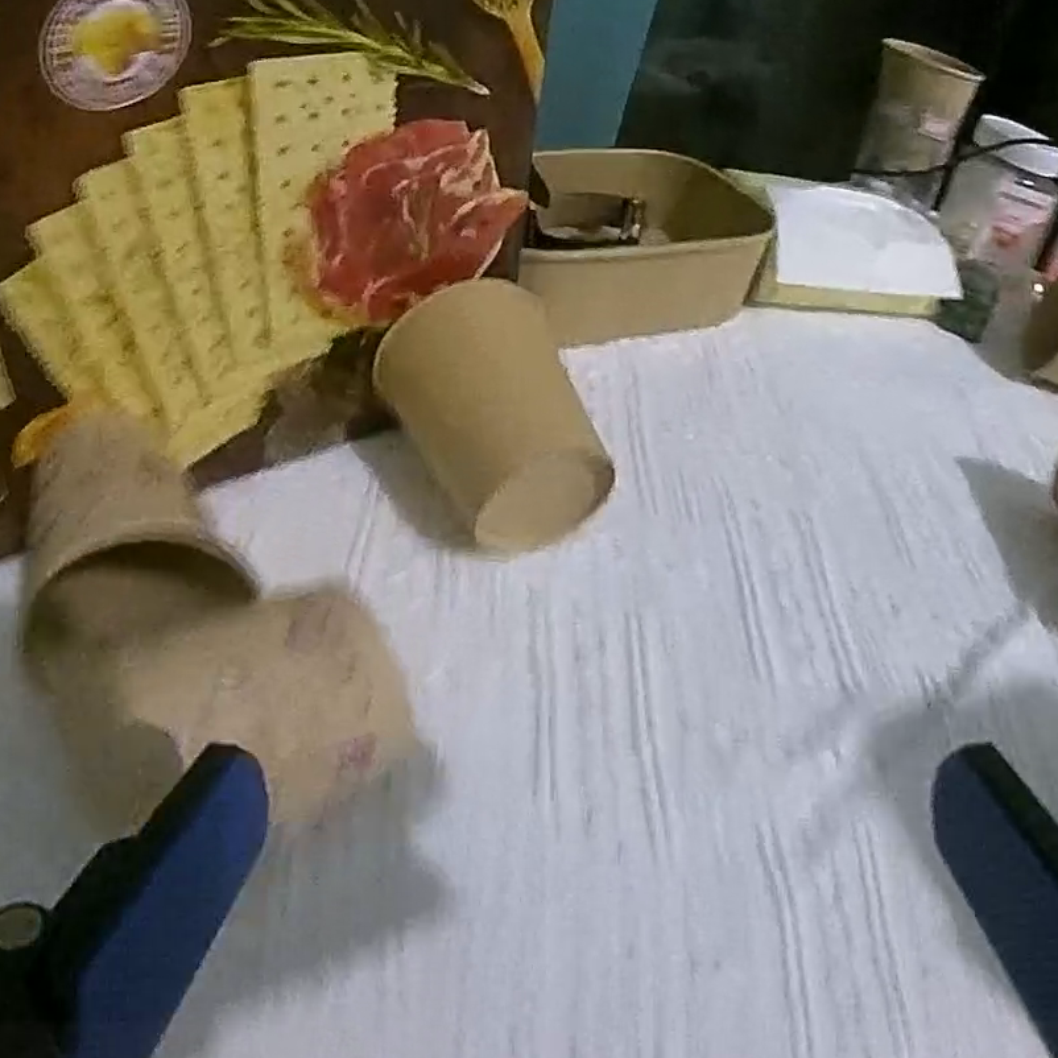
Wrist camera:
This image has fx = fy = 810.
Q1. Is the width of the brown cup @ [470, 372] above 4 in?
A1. no

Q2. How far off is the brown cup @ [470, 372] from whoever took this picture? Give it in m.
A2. 0.270

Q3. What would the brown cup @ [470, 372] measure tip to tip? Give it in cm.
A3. 9.8

